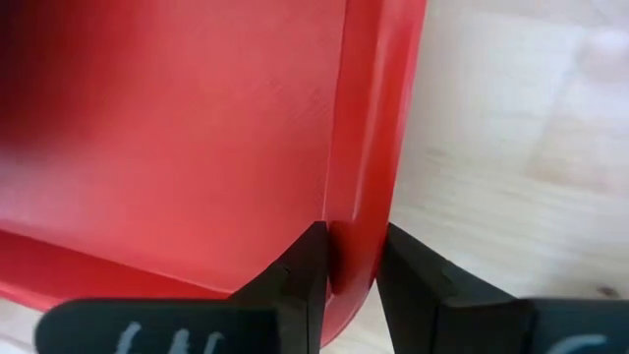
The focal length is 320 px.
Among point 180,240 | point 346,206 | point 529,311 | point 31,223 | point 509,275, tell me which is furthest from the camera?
point 31,223

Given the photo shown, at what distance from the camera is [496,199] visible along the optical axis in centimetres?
11.8

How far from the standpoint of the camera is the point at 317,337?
79mm

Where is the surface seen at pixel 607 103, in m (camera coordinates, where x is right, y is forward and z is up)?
(0.093, 0.100, 0.024)

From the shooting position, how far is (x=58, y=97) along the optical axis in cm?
15.2

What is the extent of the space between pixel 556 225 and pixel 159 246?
169 millimetres

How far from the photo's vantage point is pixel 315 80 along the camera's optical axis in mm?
119

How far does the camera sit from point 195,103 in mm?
132

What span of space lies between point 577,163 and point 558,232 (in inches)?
1.04

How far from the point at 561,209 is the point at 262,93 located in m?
0.119

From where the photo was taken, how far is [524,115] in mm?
107

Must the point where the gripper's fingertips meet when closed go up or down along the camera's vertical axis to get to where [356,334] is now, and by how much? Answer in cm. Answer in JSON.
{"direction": "down", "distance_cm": 5.6}

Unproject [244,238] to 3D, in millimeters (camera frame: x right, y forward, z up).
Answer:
(-32, 142, -26)

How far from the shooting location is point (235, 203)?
5.50 inches

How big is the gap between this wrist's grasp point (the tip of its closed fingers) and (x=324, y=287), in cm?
2.6

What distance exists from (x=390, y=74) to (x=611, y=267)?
0.364 ft

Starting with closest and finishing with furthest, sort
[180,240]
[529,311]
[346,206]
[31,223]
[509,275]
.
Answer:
[529,311] < [346,206] < [509,275] < [180,240] < [31,223]

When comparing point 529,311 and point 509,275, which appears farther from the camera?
point 509,275

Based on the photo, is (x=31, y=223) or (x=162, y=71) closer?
(x=162, y=71)

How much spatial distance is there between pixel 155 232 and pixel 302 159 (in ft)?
0.272

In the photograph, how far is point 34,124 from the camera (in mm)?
159

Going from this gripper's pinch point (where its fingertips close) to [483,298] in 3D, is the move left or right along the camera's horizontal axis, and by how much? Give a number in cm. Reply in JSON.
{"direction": "right", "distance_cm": 2.0}

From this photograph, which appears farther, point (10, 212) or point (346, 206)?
point (10, 212)

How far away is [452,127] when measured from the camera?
114 millimetres

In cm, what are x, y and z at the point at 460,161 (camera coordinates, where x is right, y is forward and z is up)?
(5.3, 11.7, 0.6)

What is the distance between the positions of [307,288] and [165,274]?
122mm

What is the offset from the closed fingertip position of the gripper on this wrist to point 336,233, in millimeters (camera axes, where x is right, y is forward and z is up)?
(-4, -13, 2)
